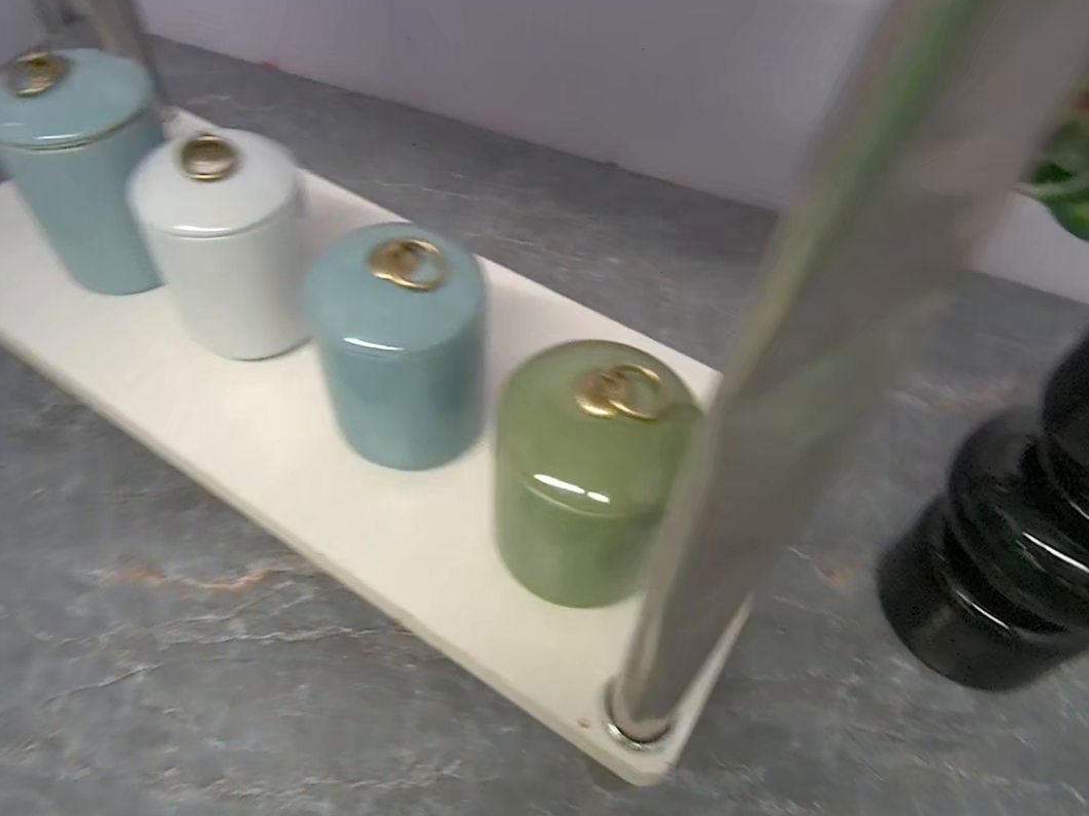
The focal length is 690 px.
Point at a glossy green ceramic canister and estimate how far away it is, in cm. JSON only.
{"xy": [600, 413], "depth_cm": 24.2}
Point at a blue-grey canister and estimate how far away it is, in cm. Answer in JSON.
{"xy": [64, 112], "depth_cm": 31.9}
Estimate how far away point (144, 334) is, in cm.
37.4
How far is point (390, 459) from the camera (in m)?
0.322
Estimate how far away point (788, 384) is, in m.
0.131
